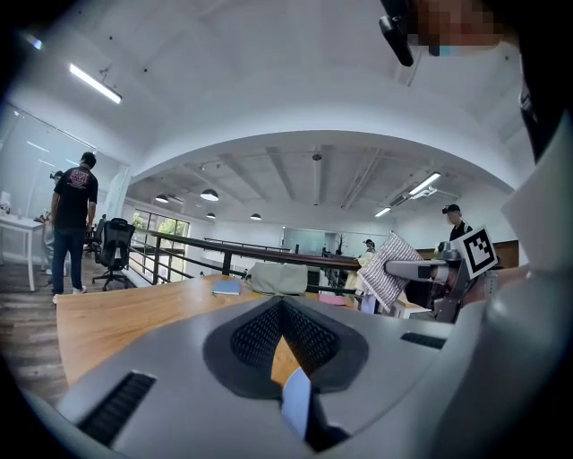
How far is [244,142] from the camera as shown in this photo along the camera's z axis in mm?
1291

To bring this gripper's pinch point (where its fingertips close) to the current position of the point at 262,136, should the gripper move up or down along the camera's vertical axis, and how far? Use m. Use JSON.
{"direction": "up", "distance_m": 0.989}

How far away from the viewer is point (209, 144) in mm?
1364

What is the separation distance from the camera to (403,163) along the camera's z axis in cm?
257.7

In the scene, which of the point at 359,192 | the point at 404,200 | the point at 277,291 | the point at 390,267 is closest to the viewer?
the point at 390,267

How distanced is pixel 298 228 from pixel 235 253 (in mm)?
4433

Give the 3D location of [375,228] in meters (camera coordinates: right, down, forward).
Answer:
(3.842, -0.044, 5.005)

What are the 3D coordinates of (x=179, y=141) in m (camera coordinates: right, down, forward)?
(-1.659, -1.407, 1.607)

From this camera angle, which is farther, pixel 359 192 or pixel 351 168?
pixel 359 192

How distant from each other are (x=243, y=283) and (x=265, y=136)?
4.412 feet

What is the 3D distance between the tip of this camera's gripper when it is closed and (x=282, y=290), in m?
0.676

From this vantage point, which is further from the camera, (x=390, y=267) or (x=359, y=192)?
(x=359, y=192)

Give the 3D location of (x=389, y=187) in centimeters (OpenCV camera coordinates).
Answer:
(348.9, -137.2, 370.3)

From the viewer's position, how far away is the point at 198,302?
0.481 meters

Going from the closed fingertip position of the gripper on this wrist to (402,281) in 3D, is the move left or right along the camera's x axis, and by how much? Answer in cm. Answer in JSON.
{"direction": "right", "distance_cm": 19.8}

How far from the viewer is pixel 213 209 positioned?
6080 mm

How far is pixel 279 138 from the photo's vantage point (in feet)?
3.936

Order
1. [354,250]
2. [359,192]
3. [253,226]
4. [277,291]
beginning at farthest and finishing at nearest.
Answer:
[253,226]
[354,250]
[359,192]
[277,291]

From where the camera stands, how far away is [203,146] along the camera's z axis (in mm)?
1386

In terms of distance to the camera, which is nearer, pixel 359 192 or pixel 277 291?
pixel 277 291

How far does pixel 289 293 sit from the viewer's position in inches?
28.24

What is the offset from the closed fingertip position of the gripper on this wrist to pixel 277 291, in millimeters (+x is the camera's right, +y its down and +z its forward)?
(-39, 299, 608)

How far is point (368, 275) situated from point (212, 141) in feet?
6.293

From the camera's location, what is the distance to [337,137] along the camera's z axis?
1.065 metres

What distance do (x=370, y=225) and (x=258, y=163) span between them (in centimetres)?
490.6

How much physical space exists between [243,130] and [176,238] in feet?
4.669

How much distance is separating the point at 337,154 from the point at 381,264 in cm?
361.3
